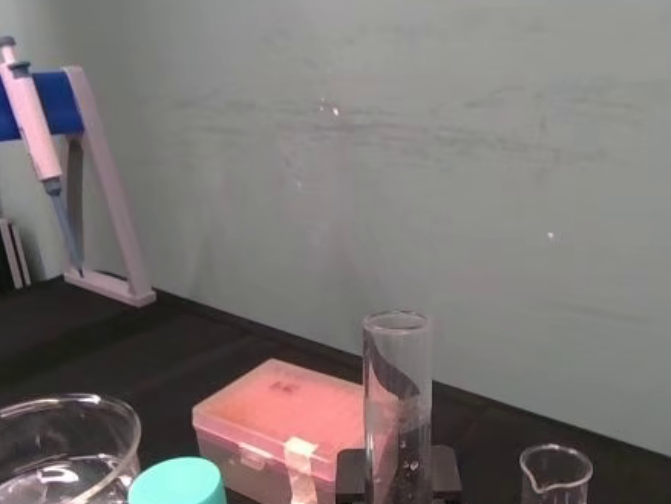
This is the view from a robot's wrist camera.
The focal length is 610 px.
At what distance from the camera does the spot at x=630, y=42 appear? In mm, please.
599 mm
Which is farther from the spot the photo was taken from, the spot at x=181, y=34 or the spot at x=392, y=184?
the spot at x=181, y=34
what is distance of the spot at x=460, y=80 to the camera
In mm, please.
731 mm
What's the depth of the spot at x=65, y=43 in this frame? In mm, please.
1273 mm
